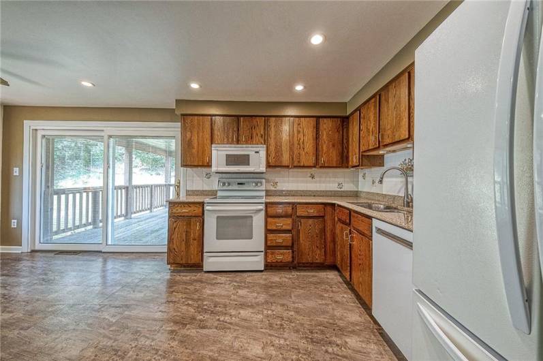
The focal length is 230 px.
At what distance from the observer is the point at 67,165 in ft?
12.1

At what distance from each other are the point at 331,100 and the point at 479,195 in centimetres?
288

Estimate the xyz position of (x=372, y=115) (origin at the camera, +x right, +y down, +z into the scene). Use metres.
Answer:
(1.11, -0.72, 2.49)

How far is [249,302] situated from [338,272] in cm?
127

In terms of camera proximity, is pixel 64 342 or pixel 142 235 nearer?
pixel 64 342

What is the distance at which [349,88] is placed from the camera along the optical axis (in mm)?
2783

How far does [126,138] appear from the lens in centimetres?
363

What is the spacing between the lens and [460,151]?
67 centimetres

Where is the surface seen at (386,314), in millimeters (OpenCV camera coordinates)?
(787, 916, 1541)

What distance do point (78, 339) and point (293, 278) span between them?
1.95 metres

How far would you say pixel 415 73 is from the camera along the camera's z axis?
0.94 metres

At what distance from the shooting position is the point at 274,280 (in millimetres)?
2604

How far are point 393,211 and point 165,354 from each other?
2225 mm

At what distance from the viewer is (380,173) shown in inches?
113

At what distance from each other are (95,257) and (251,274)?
8.08ft

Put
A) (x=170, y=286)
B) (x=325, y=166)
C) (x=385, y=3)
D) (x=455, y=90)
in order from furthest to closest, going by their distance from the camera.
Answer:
(x=325, y=166) > (x=170, y=286) > (x=385, y=3) > (x=455, y=90)

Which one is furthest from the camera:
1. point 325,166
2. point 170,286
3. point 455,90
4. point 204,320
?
point 325,166

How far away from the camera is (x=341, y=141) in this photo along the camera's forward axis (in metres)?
3.28

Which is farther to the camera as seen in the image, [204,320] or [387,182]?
[387,182]

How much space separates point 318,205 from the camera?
2922 mm

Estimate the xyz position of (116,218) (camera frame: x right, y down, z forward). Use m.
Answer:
(-2.52, 0.62, 3.65)

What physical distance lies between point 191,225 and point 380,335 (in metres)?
2.29

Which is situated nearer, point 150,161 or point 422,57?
point 422,57
